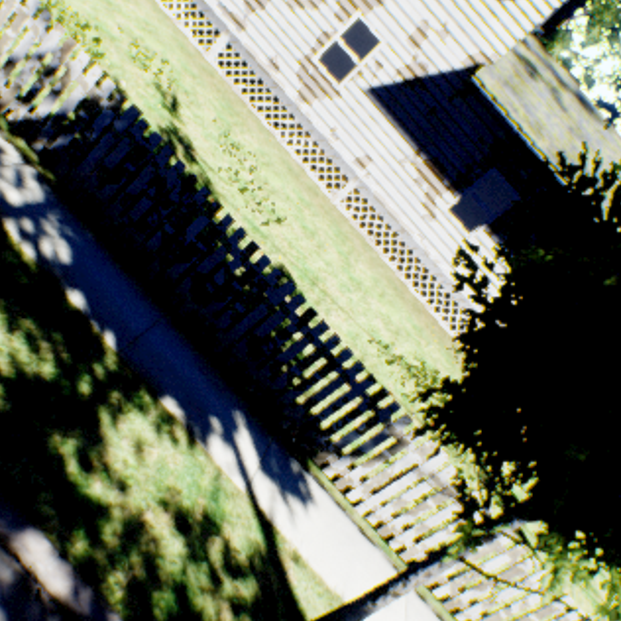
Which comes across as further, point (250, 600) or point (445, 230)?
point (445, 230)

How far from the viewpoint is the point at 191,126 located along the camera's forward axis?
11.9 m

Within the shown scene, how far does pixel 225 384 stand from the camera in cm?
684

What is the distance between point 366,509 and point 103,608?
13.0 feet

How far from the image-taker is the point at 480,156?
15.7m

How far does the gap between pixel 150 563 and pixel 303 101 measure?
13.6 m

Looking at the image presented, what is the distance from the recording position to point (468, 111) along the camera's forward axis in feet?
50.6

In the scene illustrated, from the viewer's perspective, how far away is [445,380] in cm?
513

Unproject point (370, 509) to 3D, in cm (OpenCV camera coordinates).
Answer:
(71, 243, 782)

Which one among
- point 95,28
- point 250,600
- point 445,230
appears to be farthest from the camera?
point 445,230

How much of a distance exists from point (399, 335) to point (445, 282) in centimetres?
375

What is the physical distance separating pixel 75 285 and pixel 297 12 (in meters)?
12.1

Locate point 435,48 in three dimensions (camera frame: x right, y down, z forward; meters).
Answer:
(2.93, -6.26, 15.12)

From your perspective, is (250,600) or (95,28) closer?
(250,600)

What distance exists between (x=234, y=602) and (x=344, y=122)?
43.4 ft

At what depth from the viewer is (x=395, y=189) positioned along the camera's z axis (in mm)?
16268

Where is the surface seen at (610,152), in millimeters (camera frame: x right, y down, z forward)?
(8179, -4374, 17916)

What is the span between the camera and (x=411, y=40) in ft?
49.7

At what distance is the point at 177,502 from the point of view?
5.13 m

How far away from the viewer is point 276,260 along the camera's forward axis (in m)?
10.8

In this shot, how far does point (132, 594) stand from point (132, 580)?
0.09m

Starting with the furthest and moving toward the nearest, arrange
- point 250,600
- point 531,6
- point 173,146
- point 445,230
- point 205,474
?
point 445,230 > point 531,6 > point 173,146 > point 205,474 > point 250,600

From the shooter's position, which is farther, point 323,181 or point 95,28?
point 323,181
